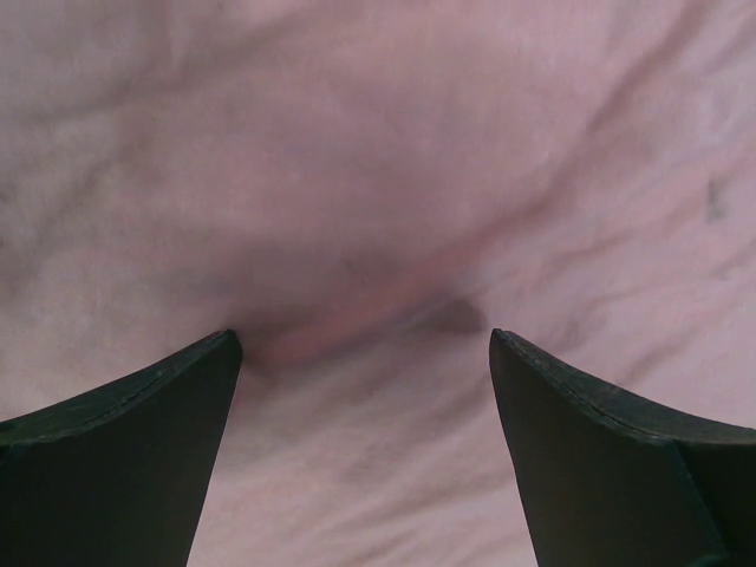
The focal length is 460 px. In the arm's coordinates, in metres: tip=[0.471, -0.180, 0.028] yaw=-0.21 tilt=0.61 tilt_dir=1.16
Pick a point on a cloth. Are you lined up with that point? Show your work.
Cloth: at (356, 183)
Going straight down, the gripper lands at: (361, 334)
Gap right in the image: about 0.000 m
Gap up in the image: about 0.050 m
Image right, in the arm's axes = (cos(yaw), sin(yaw)) = (cos(-0.21), sin(-0.21)) = (0.978, -0.208)
Image up, in the arm's axes = (-sin(yaw), cos(yaw)) = (0.208, 0.978)
Move = gap right * image right + gap up * image up = 0.000 * (0.978, -0.208) + 0.050 * (0.208, 0.978) = (0.010, 0.049) m
Target = tip + move = (0.471, -0.180) + (0.010, 0.049) = (0.481, -0.131) m
Distance to move = sqrt(0.010^2 + 0.049^2) = 0.050 m
Lined up (within 0.02 m)? 0.050 >= 0.02, so no
